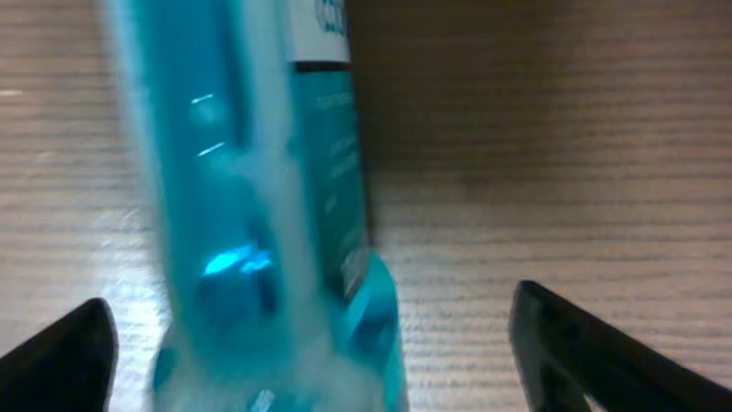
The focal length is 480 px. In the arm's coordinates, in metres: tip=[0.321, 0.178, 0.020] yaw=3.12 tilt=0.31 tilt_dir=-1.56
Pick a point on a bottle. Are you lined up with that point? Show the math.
Bottle: at (280, 355)
Going straight down, the gripper lands at: (301, 276)
Gap right in the picture: about -0.001 m
Gap up in the picture: about 0.016 m (as if seen from straight overhead; perspective puts the point's pixel below the landing spot)
Picture right, in the arm's axes = (cos(yaw), sin(yaw)) = (cos(3.12), sin(3.12)) = (-1.000, 0.022)
Picture up, in the arm's axes = (-sin(yaw), cos(yaw)) = (-0.022, -1.000)
Move = gap right * picture right + gap up * picture up = -0.001 * (-1.000, 0.022) + 0.016 * (-0.022, -1.000) = (0.001, -0.016) m
Goal = tip + move = (0.321, 0.178) + (0.001, -0.016) = (0.322, 0.162) m
Length of the move = sqrt(0.001^2 + (-0.016)^2) = 0.016 m
Lined up (within 0.02 m)? 0.016 < 0.02, so yes
